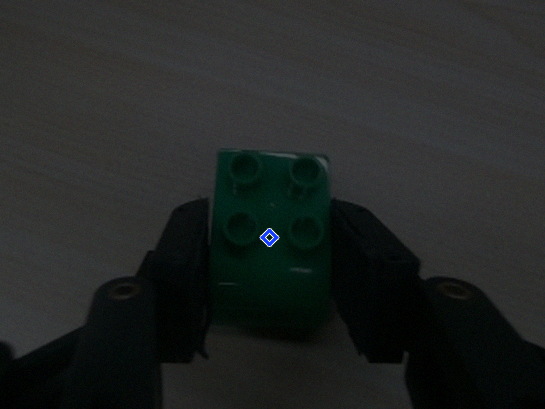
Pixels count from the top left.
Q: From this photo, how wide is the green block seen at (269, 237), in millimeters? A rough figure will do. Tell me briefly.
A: The width of the green block seen at (269, 237) is 29 millimetres.
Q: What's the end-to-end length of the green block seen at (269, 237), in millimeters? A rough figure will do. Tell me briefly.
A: The longest measurement of the green block seen at (269, 237) is around 49 millimetres.
